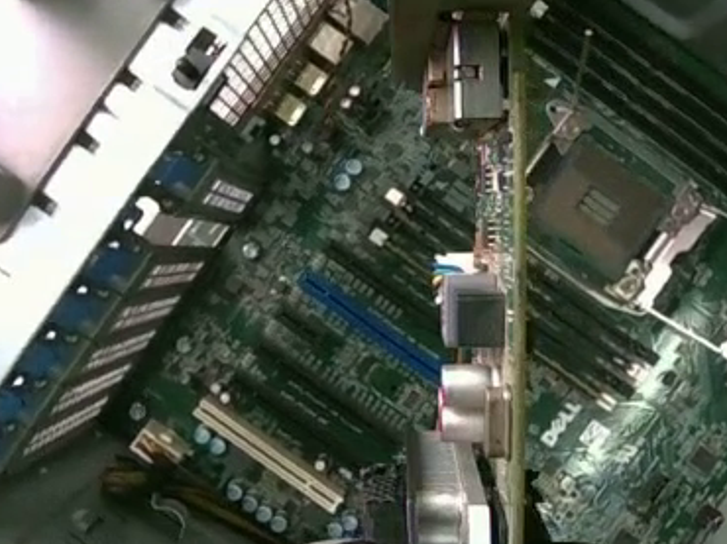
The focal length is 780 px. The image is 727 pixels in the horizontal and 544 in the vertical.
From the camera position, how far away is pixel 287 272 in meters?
0.398

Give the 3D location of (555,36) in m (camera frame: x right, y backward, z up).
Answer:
(0.097, -0.386, 0.120)

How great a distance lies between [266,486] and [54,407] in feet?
0.426

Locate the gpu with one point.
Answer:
(517, 281)

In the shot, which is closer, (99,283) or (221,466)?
(99,283)

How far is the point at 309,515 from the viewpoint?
398 mm

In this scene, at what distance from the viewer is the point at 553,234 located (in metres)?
0.390

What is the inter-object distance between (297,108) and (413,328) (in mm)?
124

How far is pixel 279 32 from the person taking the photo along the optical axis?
0.329 metres

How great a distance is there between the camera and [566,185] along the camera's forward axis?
388mm

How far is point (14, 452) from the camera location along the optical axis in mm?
297

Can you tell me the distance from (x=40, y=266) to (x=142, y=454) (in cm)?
15.7

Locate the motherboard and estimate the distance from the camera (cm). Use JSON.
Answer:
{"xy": [663, 417], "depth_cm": 39.1}

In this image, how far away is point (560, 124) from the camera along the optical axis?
38.5 centimetres

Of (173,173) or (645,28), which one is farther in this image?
(645,28)

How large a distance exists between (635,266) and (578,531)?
14.0 cm

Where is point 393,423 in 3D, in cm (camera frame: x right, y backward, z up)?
(1.6, -39.7, -7.7)

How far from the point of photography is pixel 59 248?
249 mm

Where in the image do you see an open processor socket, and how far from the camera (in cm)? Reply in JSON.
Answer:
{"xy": [602, 209], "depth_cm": 38.9}
